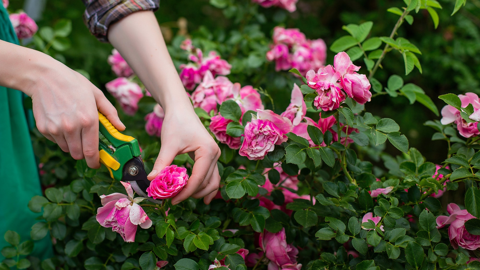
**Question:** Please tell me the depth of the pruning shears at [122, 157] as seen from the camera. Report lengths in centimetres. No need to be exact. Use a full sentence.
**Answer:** The pruning shears at [122, 157] lies at roughly 51 centimetres from the camera.

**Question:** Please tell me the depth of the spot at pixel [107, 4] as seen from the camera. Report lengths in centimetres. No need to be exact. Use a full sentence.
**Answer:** The spot at pixel [107, 4] lies at roughly 64 centimetres from the camera.

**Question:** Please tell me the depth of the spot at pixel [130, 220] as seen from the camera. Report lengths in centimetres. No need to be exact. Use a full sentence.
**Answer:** The spot at pixel [130, 220] lies at roughly 48 centimetres from the camera.

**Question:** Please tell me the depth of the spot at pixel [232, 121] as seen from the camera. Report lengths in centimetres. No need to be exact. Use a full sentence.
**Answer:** The spot at pixel [232, 121] lies at roughly 58 centimetres from the camera.

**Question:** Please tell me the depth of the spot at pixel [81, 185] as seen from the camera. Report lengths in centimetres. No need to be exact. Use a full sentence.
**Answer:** The spot at pixel [81, 185] lies at roughly 61 centimetres from the camera.

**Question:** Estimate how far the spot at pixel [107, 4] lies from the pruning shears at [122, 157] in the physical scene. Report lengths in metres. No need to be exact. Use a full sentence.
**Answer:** The vector from the pruning shears at [122, 157] to the spot at pixel [107, 4] has a length of 0.27 metres.

